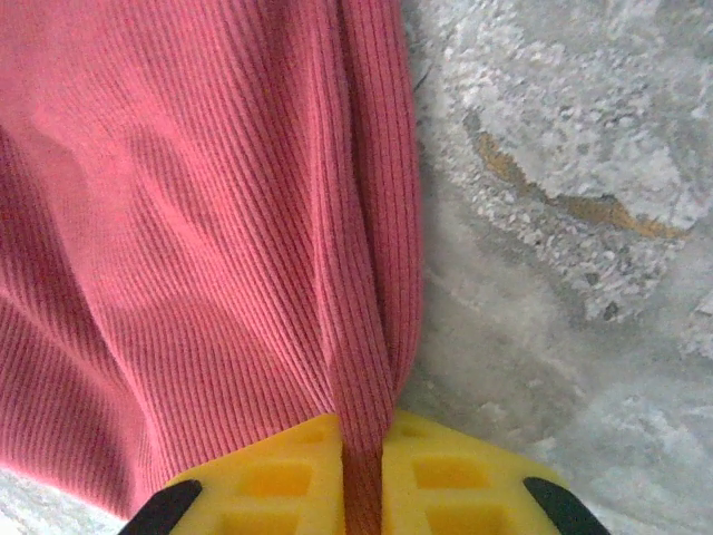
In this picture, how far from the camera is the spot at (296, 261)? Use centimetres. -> 8.7 centimetres.
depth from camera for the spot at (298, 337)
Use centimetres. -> 9.0 centimetres.
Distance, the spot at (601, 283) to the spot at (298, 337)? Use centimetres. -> 5.8 centimetres.
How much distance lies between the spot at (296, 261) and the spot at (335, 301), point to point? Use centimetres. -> 1.3 centimetres.
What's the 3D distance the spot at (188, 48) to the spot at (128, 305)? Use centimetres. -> 5.9 centimetres.
